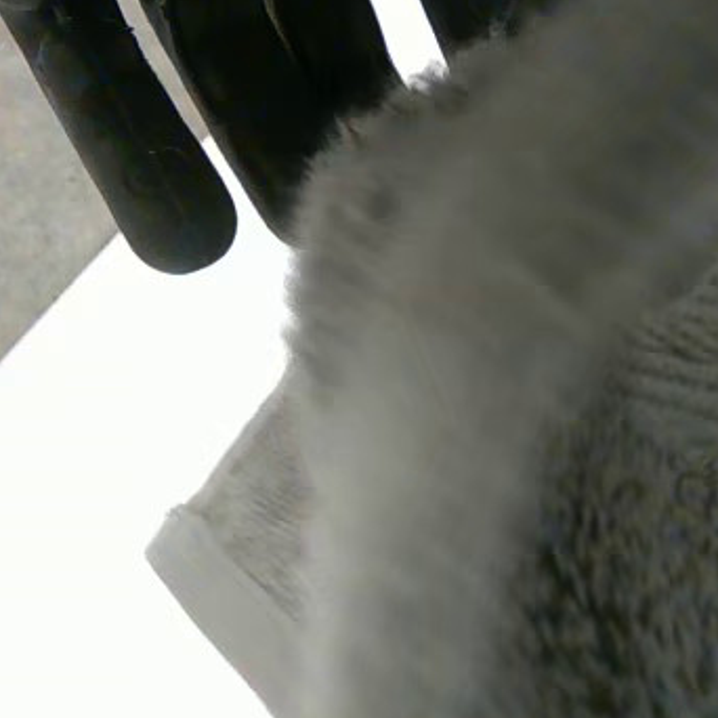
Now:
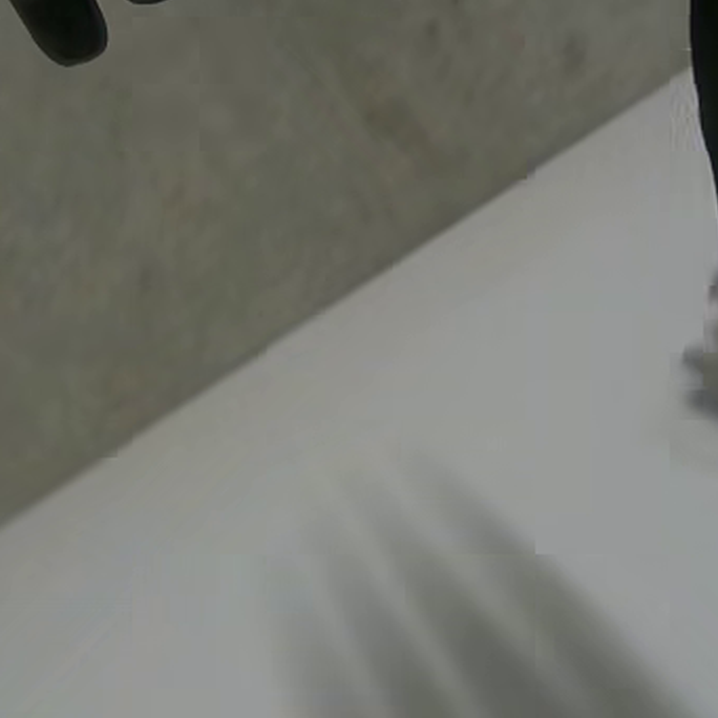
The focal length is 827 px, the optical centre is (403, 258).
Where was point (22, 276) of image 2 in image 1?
out of view
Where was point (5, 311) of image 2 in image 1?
out of view
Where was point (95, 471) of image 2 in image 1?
out of view
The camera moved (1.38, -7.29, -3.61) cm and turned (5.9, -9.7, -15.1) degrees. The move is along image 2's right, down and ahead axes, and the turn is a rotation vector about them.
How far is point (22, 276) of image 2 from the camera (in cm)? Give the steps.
Match in image 1: out of view, so can't triangulate
Depth ≈ 61.2 cm
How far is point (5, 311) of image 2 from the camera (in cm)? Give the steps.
Match in image 1: out of view, so can't triangulate
Depth ≈ 61.1 cm
